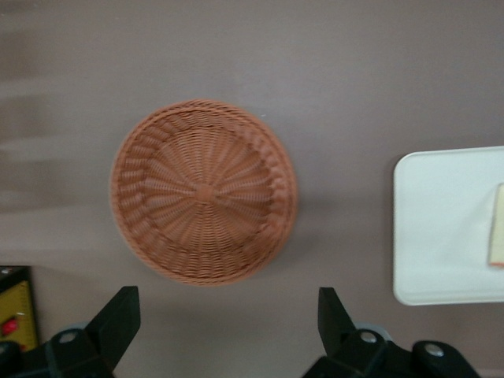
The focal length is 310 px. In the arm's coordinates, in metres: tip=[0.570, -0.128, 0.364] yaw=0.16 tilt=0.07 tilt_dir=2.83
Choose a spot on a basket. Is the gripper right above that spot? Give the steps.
Basket: at (203, 196)
Where the gripper would land: (259, 196)
Gap right in the image ≈ -0.094 m
Gap up in the image ≈ 0.001 m
Image right, in the arm's axes = (cos(yaw), sin(yaw)) = (cos(0.16), sin(0.16)) = (0.987, 0.159)
Image up, in the arm's axes = (-sin(yaw), cos(yaw)) = (-0.159, 0.987)
Move = gap right × image right + gap up × image up = -0.094 × (0.987, 0.159) + 0.001 × (-0.159, 0.987) = (-0.093, -0.014) m
New position = tip + move = (0.570, -0.128) + (-0.093, -0.014) = (0.477, -0.142) m
Distance to move = √((-0.093)² + (-0.014)²) = 0.094 m
Lined up (within 0.02 m)? 0.094 ≥ 0.02, so no
